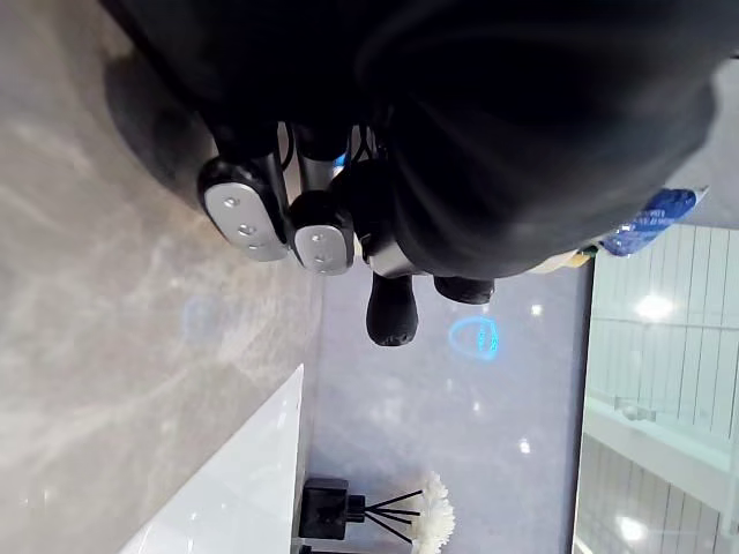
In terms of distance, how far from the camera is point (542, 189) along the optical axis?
5.6 centimetres

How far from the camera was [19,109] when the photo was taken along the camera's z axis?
0.046 metres

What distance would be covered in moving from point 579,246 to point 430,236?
0.030 meters

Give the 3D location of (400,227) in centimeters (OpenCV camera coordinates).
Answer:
(0.5, -1.4, 7.7)

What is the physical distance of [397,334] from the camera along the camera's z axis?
0.120 meters

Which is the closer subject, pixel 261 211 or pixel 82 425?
pixel 82 425

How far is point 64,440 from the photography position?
0.060 metres

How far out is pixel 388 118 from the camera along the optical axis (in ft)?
0.209

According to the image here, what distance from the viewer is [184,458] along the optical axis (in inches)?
3.98

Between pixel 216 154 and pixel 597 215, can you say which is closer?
pixel 597 215

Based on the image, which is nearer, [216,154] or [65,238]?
[65,238]

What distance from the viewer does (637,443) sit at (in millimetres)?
381

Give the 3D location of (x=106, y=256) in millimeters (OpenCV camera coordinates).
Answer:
(-52, -6, 66)

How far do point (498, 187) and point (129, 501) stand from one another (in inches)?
4.04

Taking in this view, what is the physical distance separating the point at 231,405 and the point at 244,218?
74mm

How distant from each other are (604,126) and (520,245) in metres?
0.024

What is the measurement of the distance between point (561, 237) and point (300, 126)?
2.68 inches

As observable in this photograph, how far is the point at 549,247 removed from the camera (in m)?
0.067

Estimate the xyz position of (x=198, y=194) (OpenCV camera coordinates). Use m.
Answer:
(-0.046, -0.025, 0.088)

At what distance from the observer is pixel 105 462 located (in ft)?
0.231

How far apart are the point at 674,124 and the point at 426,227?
4.1 centimetres
